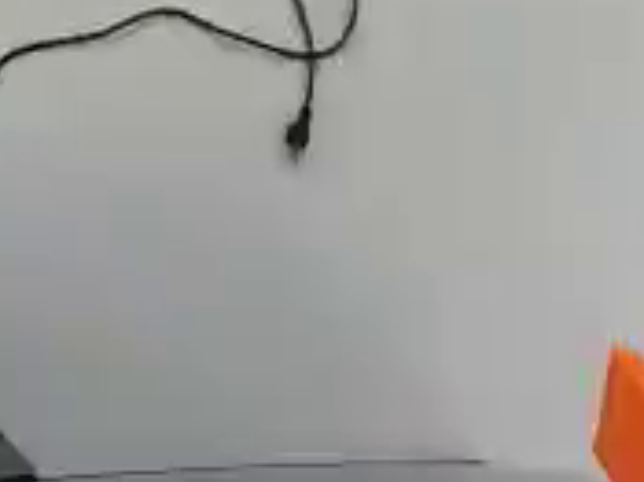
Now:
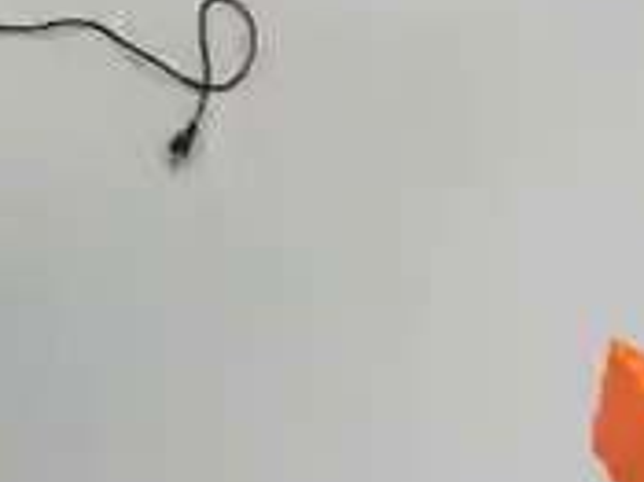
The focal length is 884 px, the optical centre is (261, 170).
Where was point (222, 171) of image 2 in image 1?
[339, 148]
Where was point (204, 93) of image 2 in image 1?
[310, 65]
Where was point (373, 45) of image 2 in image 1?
out of view
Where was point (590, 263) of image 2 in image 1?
out of view
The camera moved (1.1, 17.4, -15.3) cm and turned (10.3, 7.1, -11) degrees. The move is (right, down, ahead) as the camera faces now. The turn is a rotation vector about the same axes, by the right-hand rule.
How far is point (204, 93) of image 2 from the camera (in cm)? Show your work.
Match in image 1: (310, 65)
Lens distortion: small
Without the rotation = (310, 65) rotated by (-10.3, -7.1, 11) degrees = (205, 224)
Disparity in y = 224 - 93 = 131 px
Pixels from centre = 224 - 170 = 54 px
Depth = (focal length * move down - pixels from centre * move ahead) / disparity = (884 * 17.4 - 54 * (-15.3)) / 131 = (15381.6 - (-826.2)) / 131 = 16207.8 / 131 = 123.7 cm
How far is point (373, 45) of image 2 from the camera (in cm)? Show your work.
Match in image 1: out of view, so can't triangulate
Estimated depth: about 133.3 cm
